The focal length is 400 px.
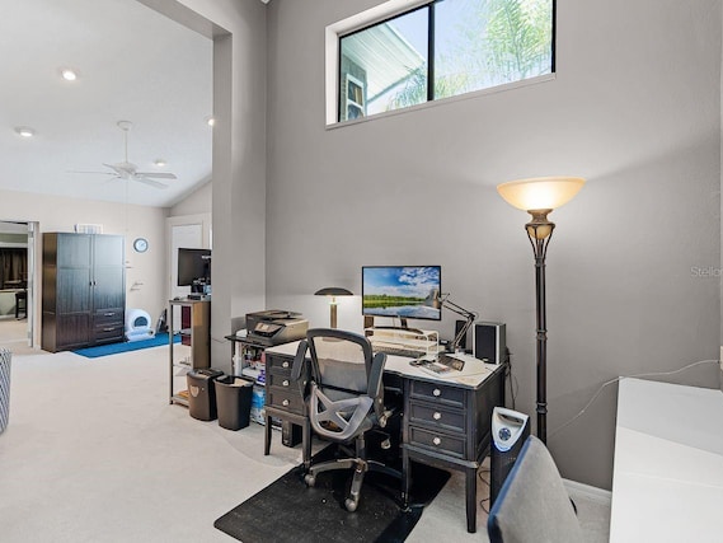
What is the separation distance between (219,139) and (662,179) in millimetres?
3271

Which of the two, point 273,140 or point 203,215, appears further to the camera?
point 203,215

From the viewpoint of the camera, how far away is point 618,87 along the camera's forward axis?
2.30 m

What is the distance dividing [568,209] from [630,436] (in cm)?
140

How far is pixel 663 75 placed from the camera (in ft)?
7.17

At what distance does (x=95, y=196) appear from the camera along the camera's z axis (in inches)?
256

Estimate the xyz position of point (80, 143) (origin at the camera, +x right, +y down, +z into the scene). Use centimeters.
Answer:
(-368, -168, 501)

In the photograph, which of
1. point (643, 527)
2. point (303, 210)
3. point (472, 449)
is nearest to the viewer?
point (643, 527)

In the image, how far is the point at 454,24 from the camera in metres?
2.98

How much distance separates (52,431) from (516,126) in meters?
4.12

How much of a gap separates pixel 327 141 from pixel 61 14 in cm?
252

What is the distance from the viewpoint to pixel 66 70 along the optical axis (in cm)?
383

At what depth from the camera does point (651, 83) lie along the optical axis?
2.22 metres

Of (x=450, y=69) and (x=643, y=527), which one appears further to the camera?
(x=450, y=69)

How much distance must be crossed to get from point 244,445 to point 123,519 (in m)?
0.96

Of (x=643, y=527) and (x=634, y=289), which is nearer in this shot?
(x=643, y=527)

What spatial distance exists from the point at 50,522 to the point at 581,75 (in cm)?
384

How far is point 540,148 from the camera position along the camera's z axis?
2523 mm

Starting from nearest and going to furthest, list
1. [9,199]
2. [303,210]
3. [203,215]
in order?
[303,210] → [9,199] → [203,215]

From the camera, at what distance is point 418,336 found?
266 cm

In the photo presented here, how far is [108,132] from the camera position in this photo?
4.95 meters

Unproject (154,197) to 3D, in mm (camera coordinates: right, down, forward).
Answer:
(-3842, -1365, 7150)

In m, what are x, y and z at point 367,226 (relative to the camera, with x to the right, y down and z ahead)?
(0.05, -0.36, 3.21)
